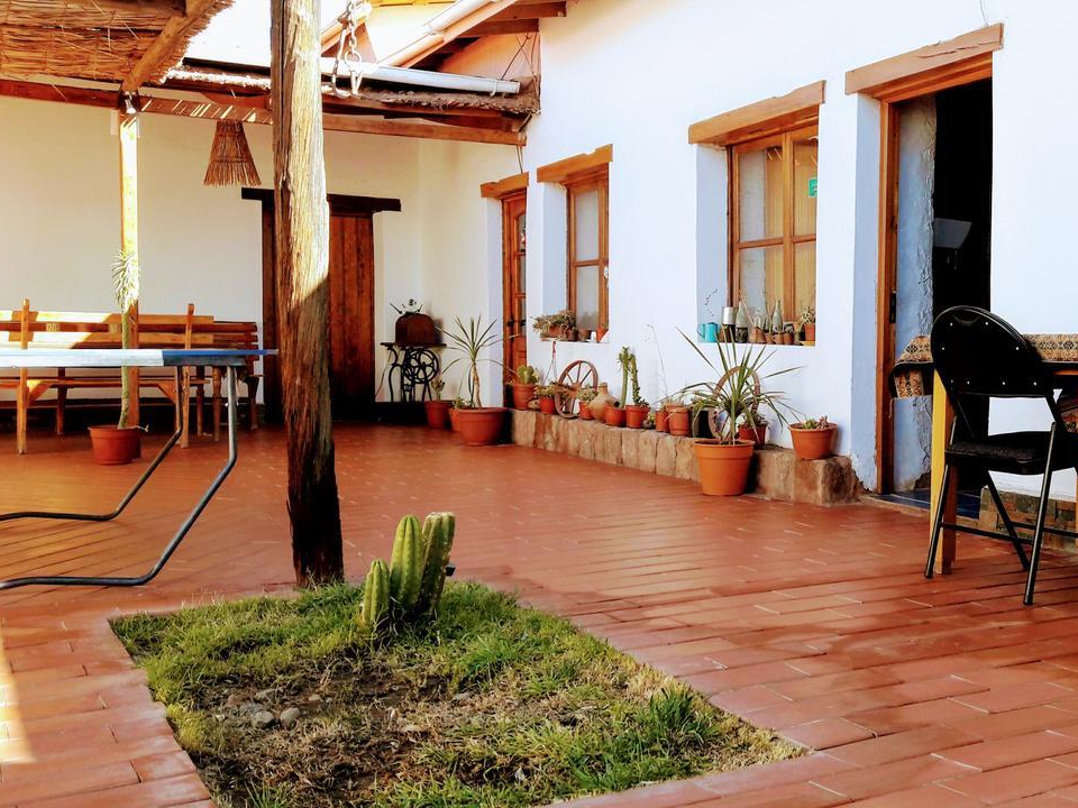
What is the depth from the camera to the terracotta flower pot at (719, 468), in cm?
581.6
